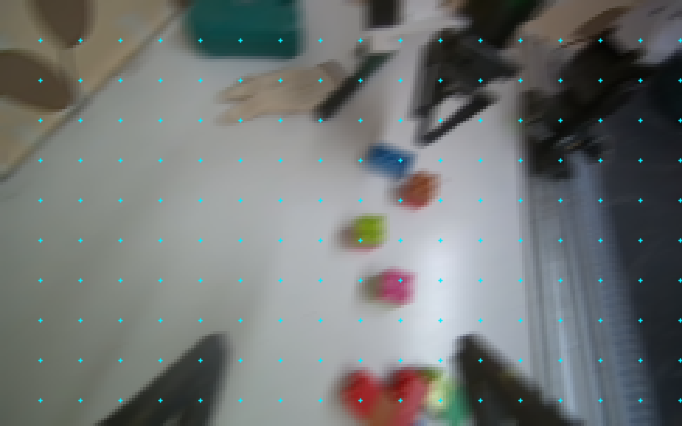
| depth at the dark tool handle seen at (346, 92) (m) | 0.42 |
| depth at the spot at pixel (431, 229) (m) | 0.34 |
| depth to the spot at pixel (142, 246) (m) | 0.29 |
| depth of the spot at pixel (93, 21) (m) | 0.37 |
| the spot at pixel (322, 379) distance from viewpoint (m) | 0.26 |
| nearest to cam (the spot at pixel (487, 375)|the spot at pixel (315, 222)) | spot at pixel (487, 375) |
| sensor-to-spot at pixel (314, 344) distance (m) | 0.27 |
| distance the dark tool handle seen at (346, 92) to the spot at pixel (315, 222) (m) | 0.23 |
